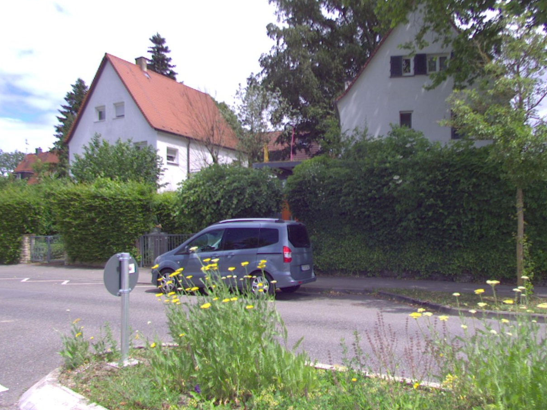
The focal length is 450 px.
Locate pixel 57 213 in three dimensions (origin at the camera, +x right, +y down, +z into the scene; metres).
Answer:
(-10.14, 0.38, 22.01)

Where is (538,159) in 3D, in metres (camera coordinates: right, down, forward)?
(4.64, -0.78, 7.59)

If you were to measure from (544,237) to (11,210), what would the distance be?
20241mm

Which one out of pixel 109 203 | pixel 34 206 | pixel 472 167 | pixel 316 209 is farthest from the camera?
pixel 34 206

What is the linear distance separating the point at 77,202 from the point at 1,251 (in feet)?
16.5

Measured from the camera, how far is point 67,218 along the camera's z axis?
1835 centimetres

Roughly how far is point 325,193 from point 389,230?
6.83 ft

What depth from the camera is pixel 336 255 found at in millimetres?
12847

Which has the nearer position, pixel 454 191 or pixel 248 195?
pixel 454 191

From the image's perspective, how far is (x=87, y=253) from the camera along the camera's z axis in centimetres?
1796

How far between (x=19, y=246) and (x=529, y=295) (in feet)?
64.7

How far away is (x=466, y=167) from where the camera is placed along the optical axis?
11.0m

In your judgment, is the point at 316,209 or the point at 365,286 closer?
the point at 365,286

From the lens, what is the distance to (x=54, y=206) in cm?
2218

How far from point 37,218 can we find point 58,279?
5.73m

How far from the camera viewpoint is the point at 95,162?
2357 cm

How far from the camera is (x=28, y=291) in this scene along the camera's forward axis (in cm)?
1218

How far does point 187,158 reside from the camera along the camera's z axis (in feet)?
93.6

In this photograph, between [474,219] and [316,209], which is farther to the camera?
[316,209]

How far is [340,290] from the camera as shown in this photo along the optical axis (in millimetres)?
10788

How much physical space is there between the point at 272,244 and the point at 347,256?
362 cm

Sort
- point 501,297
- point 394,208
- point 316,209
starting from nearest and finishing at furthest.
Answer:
point 501,297 → point 394,208 → point 316,209

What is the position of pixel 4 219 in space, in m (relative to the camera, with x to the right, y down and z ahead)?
(-11.64, 0.65, 20.42)
